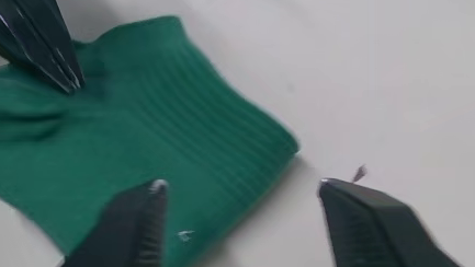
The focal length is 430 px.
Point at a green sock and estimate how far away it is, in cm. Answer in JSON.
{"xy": [155, 116], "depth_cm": 15.9}
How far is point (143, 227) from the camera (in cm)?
7.3
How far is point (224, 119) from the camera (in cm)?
15.5
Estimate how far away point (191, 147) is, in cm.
15.0
